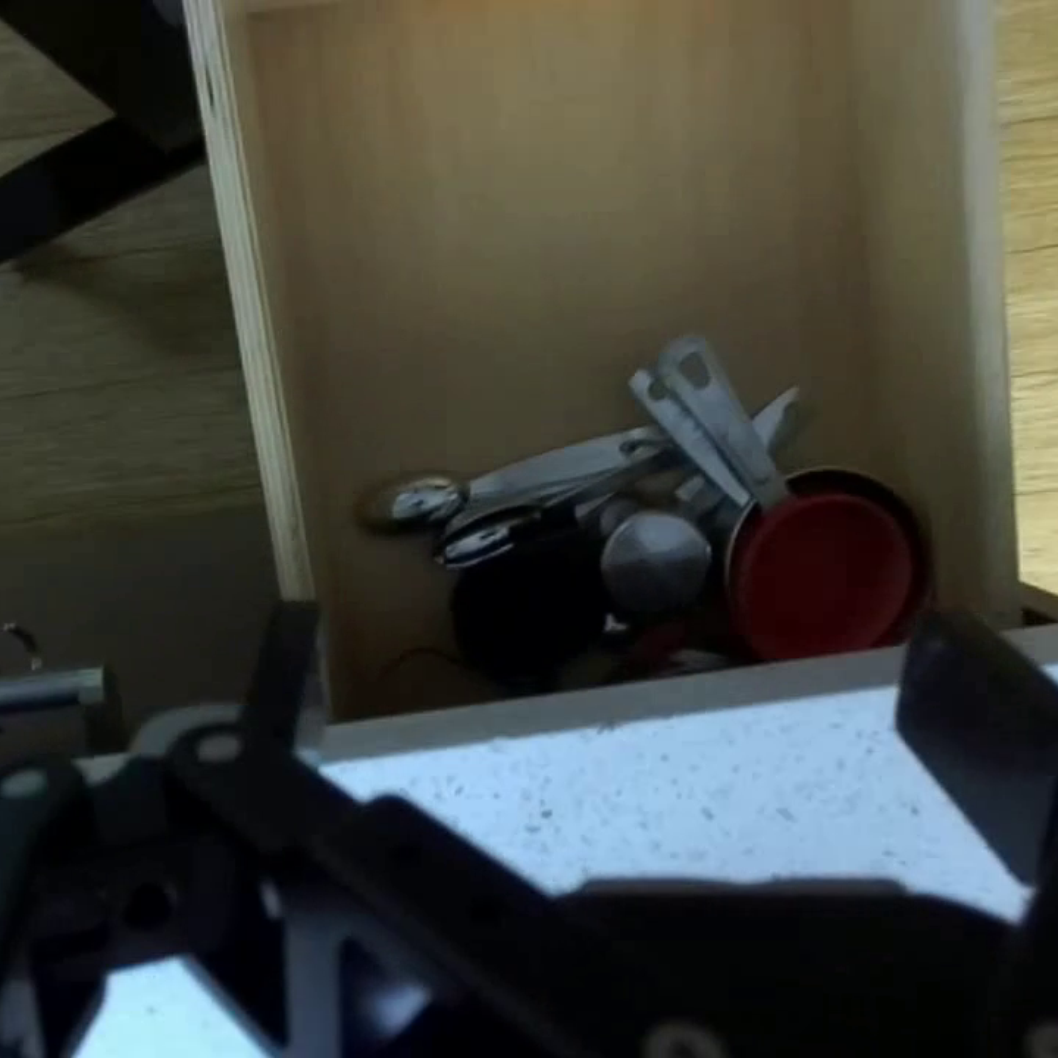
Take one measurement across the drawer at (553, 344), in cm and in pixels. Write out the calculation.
Real span ≈ 26.5 cm
Opposite edges: (244, 359), (1003, 324)
Span in pixels = √((1003 - 244)² + (359 - 324)²) = 760 px
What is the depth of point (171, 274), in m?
1.194
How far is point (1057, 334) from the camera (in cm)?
119.6
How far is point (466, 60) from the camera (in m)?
0.438
